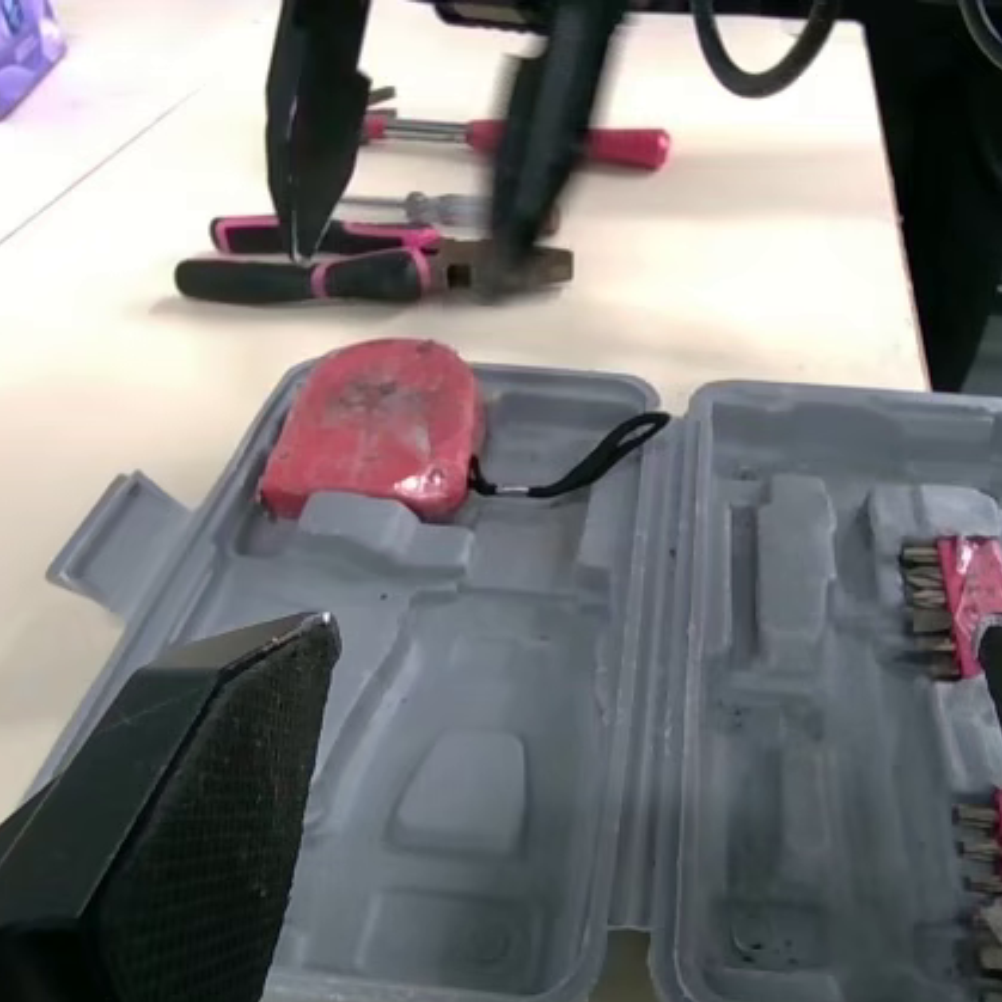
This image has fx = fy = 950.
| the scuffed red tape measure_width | 6 cm. |
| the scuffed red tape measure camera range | 27 cm. |
